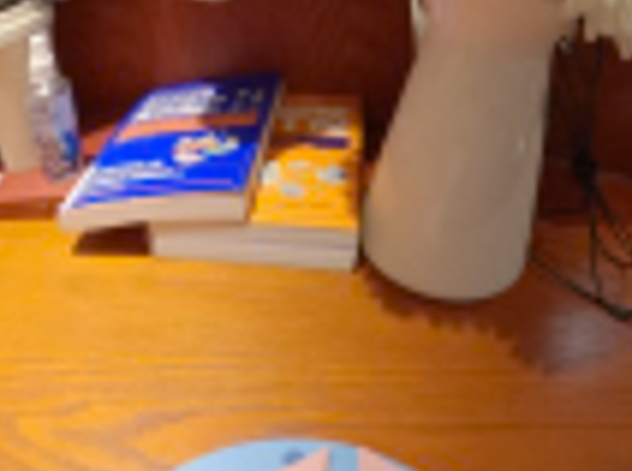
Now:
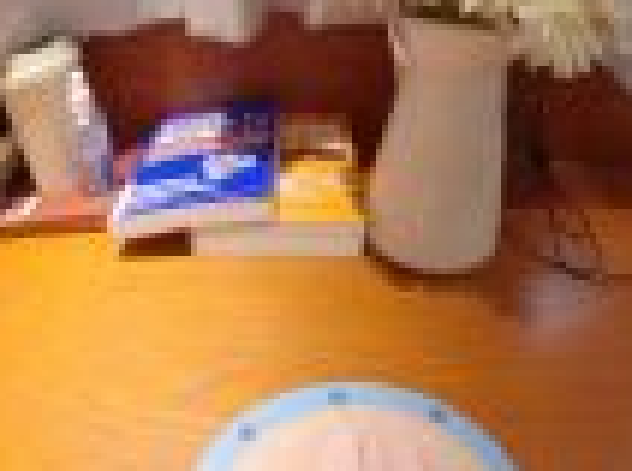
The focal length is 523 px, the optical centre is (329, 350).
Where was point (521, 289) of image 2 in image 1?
[548, 327]
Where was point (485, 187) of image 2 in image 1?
[515, 198]
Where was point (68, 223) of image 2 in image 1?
[27, 207]
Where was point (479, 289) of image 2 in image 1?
[496, 324]
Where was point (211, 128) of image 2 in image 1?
[197, 104]
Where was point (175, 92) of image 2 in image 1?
[166, 62]
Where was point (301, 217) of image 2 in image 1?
[280, 217]
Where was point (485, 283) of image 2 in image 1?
[504, 317]
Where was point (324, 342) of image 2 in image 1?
[291, 381]
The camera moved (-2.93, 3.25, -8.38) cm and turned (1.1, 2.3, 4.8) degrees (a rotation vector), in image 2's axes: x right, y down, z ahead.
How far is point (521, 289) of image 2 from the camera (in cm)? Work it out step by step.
Same point in image 1: (548, 327)
Lens distortion: too large to triangulate
Depth ~ 43.6 cm
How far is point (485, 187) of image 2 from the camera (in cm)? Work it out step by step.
Same point in image 1: (515, 198)
Lens distortion: too large to triangulate
Depth ~ 39.9 cm
